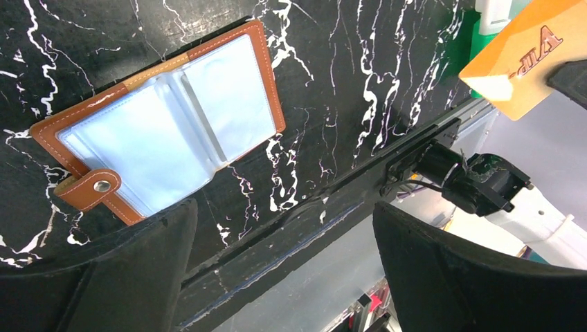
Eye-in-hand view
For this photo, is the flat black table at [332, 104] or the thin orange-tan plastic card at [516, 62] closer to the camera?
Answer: the thin orange-tan plastic card
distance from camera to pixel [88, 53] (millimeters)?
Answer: 166 mm
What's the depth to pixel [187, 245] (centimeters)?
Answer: 13.7 cm
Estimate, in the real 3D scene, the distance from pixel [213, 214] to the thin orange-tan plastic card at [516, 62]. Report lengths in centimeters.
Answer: 27.0 cm
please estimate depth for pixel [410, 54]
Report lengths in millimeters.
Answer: 353 mm
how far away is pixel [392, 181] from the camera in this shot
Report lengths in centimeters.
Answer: 50.1 cm
